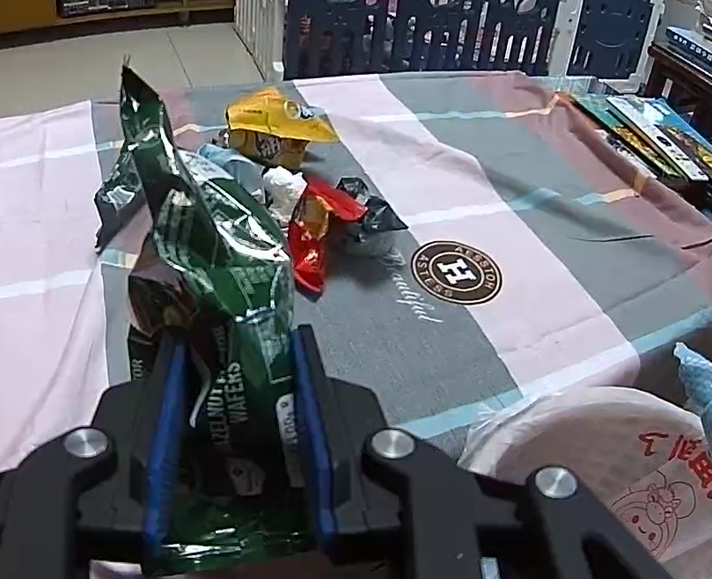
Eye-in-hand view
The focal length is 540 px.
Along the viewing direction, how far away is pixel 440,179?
57.1 cm
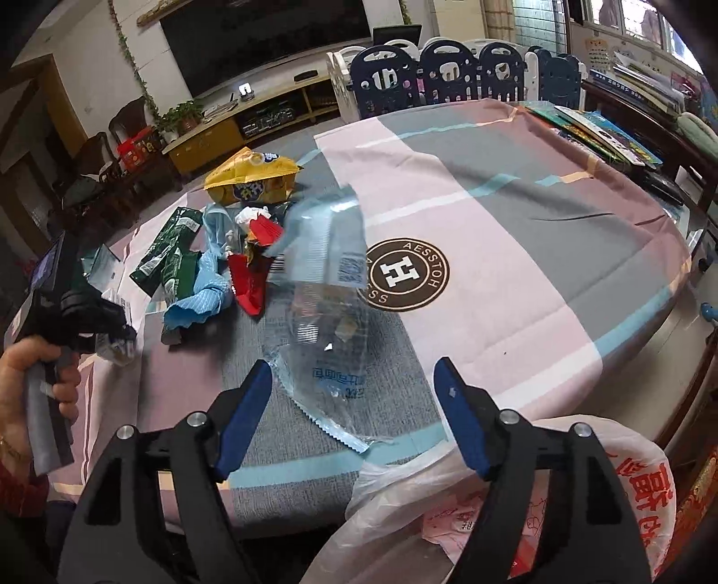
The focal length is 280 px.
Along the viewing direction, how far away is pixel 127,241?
43.4 cm
